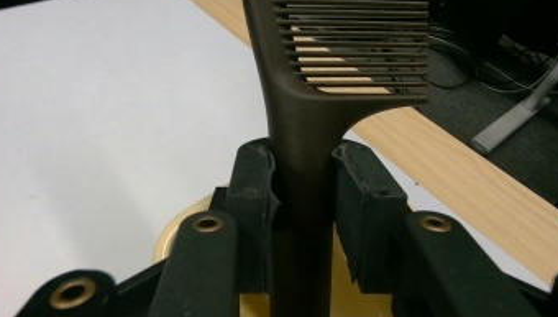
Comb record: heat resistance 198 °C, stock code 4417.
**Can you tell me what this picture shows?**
A robot gripper's two dark jaws are holding a dark comb by its handle, with a white surface, a light wood strip and some cables on the floor behind it.

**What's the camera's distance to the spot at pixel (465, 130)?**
approx. 1308mm

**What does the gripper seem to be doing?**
Gripping a comb by its handle

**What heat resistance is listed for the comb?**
The comb's listed heat resistance is 198 °C.

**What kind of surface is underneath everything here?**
A white surface with a light wood edge

